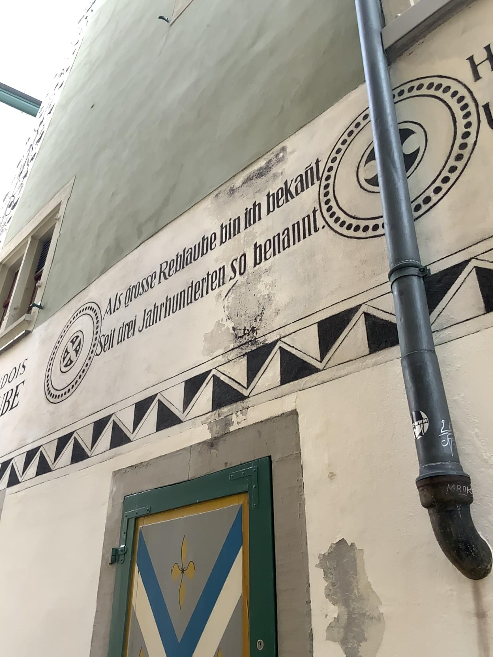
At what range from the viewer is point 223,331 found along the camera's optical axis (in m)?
2.53

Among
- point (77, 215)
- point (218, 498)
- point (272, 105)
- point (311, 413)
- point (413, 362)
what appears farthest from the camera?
point (77, 215)

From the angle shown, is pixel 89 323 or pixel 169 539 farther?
pixel 89 323

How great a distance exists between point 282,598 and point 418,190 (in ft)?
4.82

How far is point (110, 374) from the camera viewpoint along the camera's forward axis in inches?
125

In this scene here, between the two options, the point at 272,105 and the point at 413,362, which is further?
the point at 272,105

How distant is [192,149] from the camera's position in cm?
354

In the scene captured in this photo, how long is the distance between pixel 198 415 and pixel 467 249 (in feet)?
4.33

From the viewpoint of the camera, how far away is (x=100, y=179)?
194 inches

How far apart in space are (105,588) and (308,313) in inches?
60.7

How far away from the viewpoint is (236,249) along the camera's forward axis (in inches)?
106

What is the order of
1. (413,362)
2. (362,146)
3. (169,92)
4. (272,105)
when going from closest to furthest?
(413,362) → (362,146) → (272,105) → (169,92)

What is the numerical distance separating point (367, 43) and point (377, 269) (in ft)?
3.43

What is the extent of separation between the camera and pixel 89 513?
2.79 meters

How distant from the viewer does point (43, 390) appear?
149 inches

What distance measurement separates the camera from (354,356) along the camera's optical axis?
1914 millimetres

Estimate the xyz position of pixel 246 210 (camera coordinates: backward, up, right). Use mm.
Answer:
(-2762, 561, 5)

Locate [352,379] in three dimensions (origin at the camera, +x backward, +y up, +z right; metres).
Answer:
(-1.89, -0.20, 0.37)

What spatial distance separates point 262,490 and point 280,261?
980 millimetres

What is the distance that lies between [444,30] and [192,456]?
2025 millimetres

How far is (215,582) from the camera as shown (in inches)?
78.6

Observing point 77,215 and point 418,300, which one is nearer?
point 418,300

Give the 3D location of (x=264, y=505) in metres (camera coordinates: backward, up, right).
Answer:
(-1.97, -0.66, 0.07)
